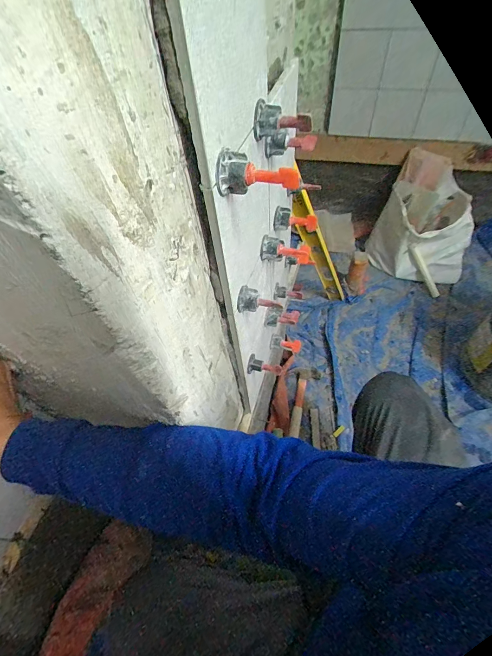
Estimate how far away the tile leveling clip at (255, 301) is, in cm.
36.1
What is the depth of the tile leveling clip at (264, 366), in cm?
48.3
